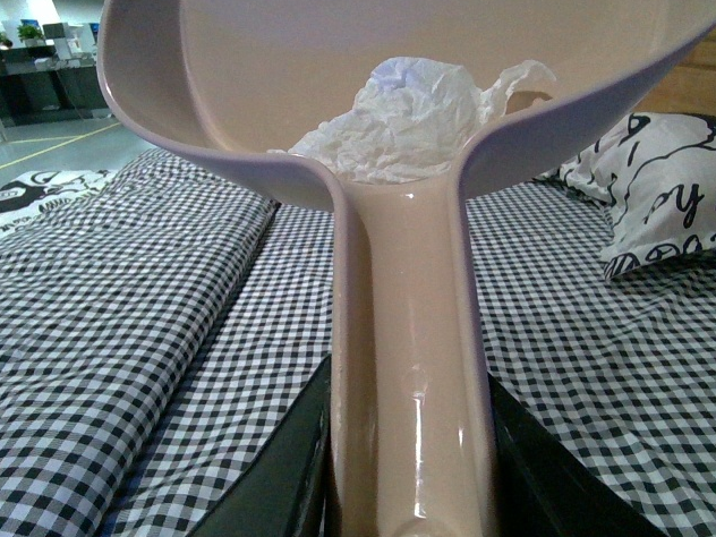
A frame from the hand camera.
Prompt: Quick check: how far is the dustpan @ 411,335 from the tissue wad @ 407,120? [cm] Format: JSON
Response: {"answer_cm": 8.8}

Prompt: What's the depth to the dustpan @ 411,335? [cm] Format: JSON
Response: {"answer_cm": 9.1}

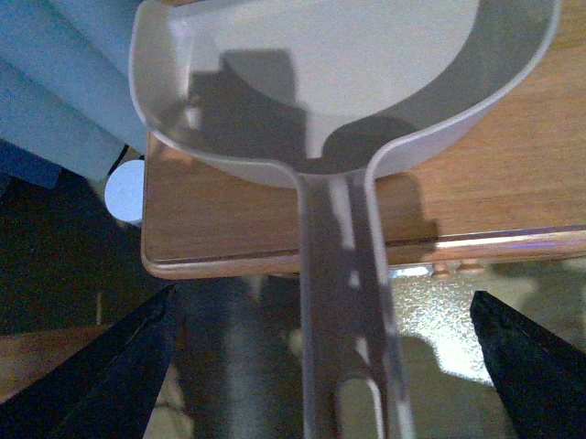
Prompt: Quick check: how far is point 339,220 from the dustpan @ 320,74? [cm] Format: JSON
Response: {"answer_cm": 12.9}

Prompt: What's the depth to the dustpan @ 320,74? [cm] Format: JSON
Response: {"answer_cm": 23.2}

